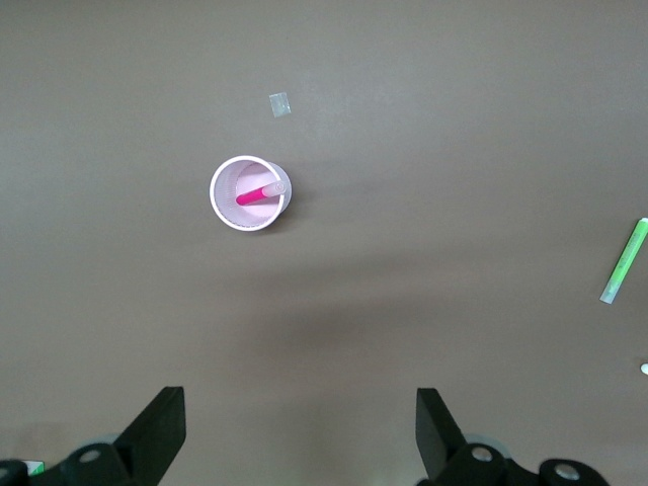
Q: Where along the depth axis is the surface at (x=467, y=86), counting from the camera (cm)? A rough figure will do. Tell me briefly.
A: 53 cm.
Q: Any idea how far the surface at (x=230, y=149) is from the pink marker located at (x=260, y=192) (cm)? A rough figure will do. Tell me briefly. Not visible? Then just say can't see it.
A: Roughly 10 cm in a straight line.
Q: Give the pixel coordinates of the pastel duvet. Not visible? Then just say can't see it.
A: can't see it
